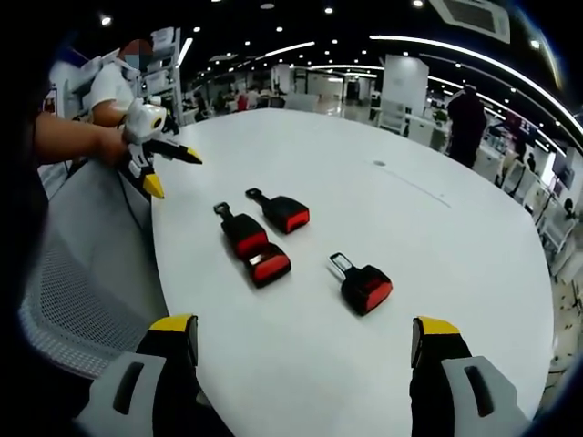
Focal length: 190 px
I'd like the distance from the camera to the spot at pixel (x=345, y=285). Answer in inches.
Roughly 8.6 in
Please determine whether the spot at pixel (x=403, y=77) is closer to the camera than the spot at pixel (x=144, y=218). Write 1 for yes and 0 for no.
0
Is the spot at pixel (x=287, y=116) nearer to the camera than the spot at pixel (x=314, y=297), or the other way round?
The spot at pixel (x=314, y=297)
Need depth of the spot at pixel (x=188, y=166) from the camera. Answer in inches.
Roughly 21.3 in
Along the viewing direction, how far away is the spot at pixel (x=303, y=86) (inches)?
Roughly 170.2 in
